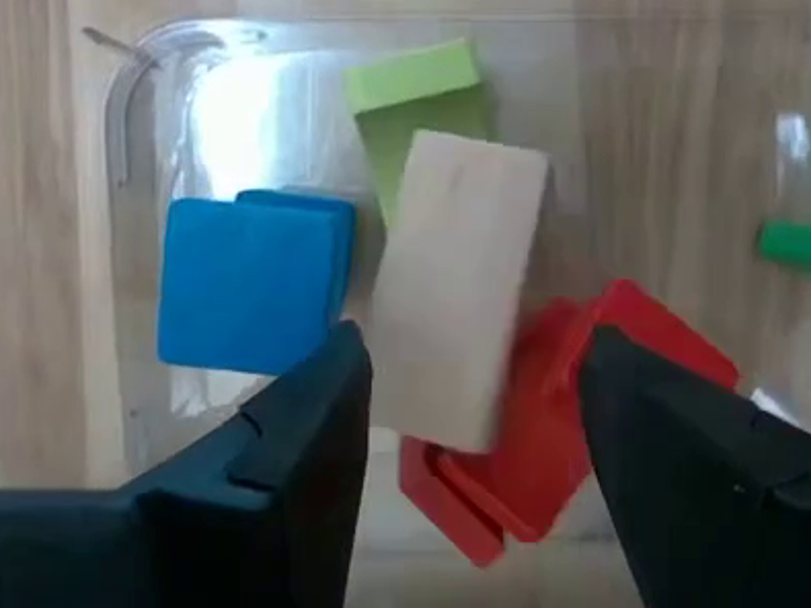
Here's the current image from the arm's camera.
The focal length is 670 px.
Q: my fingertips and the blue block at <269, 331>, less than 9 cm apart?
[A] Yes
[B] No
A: A
